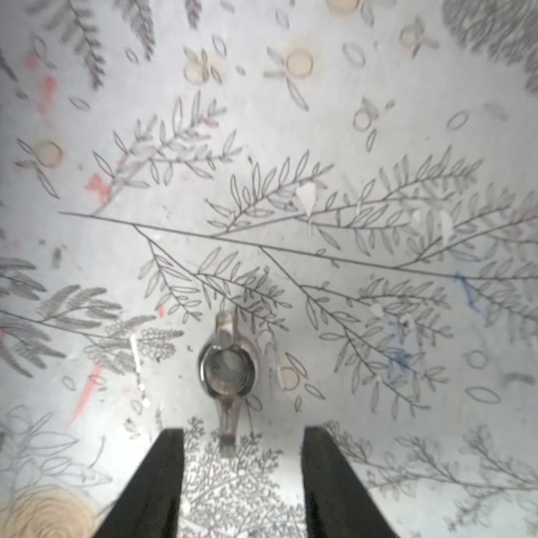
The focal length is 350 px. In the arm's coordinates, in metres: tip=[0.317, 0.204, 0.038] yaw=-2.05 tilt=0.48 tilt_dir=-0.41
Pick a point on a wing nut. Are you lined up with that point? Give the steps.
Wing nut: pixel (226, 370)
Going straight down, the gripper lands at: (246, 418)
Offset right in the picture ~ -0.006 m
Offset up in the picture ~ 0.015 m
Picture right, in the arm's axes = (cos(yaw), sin(yaw)) = (cos(-2.05), sin(-2.05)) = (-0.461, -0.887)
Picture up, in the arm's axes = (-sin(yaw), cos(yaw)) = (0.887, -0.461)
Move = offset right * picture right + offset up * picture up = -0.006 * (-0.461, -0.887) + 0.015 * (0.887, -0.461) = (0.016, -0.002) m
Target = tip + move = (0.317, 0.204) + (0.016, -0.002) = (0.333, 0.202) m
Length of the move = sqrt(0.016**2 + (-0.002)**2) = 0.016 m
Lined up (within 0.02 m)? 0.016 < 0.02, so yes
